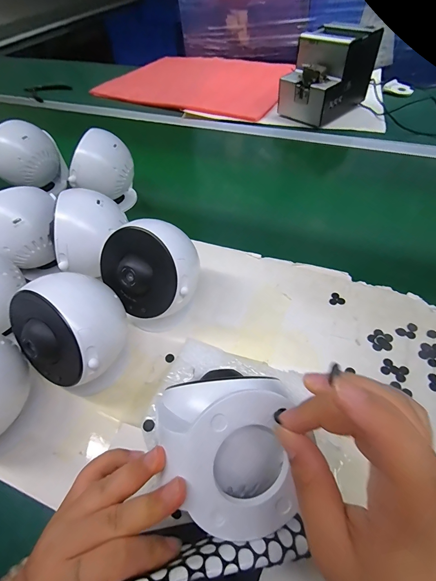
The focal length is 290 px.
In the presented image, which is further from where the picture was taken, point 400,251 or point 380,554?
point 400,251

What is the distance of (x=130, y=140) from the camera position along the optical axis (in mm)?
1051

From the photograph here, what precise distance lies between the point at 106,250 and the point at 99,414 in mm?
174

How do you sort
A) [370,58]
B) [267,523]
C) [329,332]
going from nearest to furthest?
1. [267,523]
2. [329,332]
3. [370,58]

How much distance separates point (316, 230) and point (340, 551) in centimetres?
129.8

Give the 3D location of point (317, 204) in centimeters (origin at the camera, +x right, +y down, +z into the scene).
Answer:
(42.9, -37.0, 126.2)

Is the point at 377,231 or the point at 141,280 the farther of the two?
the point at 377,231

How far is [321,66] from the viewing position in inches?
24.35

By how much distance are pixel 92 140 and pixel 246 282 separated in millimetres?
316

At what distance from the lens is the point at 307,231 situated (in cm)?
132.0

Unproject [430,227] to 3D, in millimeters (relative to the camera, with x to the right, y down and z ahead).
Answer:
(760, -227, 1048)

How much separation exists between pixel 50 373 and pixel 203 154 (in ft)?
3.63

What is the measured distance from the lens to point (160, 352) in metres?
0.34

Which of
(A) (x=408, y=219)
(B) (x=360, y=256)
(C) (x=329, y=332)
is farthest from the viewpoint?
(B) (x=360, y=256)

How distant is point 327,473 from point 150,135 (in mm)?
1166

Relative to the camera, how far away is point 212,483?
16.8 cm

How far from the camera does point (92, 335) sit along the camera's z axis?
252mm

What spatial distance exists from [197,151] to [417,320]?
1.06 meters

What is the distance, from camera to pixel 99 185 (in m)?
0.46

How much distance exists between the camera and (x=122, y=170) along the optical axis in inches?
18.08

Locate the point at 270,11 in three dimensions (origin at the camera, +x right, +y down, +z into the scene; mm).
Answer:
(155, -818, 858)

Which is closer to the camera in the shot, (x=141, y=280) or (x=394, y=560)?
(x=394, y=560)

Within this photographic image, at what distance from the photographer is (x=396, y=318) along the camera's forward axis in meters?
0.35
